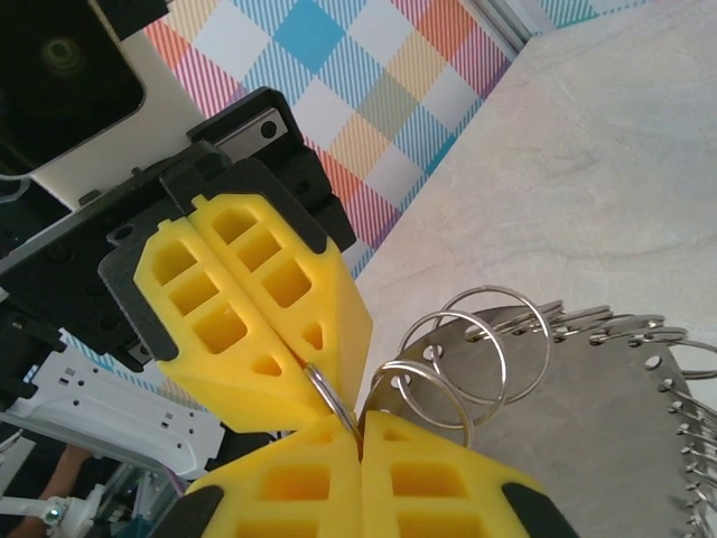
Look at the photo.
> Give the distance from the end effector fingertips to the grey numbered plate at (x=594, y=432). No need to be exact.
4 inches
